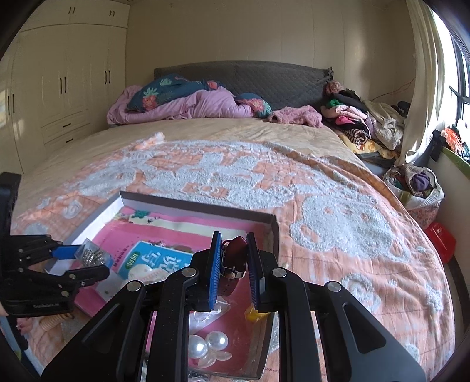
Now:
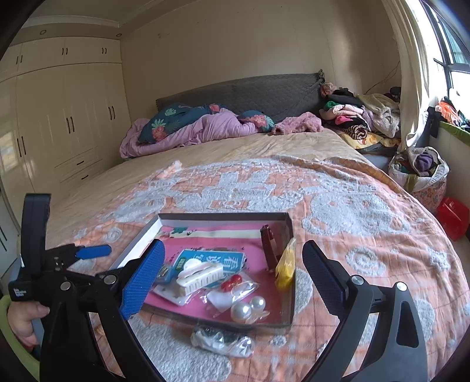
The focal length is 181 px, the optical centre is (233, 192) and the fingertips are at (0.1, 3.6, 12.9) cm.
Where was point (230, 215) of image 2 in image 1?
[202, 206]
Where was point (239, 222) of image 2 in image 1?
[212, 217]
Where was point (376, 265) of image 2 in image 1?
[371, 299]
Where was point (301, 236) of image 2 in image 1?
[287, 248]
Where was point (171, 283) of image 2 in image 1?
[117, 285]
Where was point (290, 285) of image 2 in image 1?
[265, 320]
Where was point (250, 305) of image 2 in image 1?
[207, 342]
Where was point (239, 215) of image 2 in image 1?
[213, 208]
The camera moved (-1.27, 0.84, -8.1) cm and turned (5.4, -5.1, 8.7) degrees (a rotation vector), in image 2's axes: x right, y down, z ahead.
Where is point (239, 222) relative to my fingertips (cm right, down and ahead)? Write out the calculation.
Same point in image 1: (212, 217)
Lens distortion: small
Without the rotation = (212, 217) rotated by (-5.4, 5.1, -8.7) degrees = (233, 236)
Shift in y = 236 − 222 = 14 px
Pixels from centre = 236 − 192 = 44 px
Depth = (focal length × move down − pixels from centre × move ahead) / shift = (181 × 0.84 − 44 × (-8.1)) / 14 = (152.04 − (-356.4)) / 14 = 508.44 / 14 = 36.3 cm
Right of the camera = (x − centre x) × depth / focal length = (239 − 233) × 36.3 / 181 = 1.2 cm
Down from the camera = (y − centre y) × depth / focal length = (222 − 192) × 36.3 / 181 = 6.0 cm
From the fingertips = (right, down, depth) − fingertips = (1.2, 6.0, 36.3) − (0.1, 3.6, 12.9) = (1.1, 2.4, 23.4) cm
If I closed now, would that point be between the fingertips? no
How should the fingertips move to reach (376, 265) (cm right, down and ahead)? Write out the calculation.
Same point in image 1: (371, 299)
Lens distortion: too large to triangulate
Estimated depth ≈ 20.9 cm
Right of the camera ≈ 23.5 cm
Down from the camera ≈ 11.9 cm
From the fingertips = (right, down, depth) − fingertips = (23.5, 11.9, 20.9) − (0.1, 3.6, 12.9) = (23.4, 8.3, 8.0) cm
If I closed now, would that point be between the fingertips? no
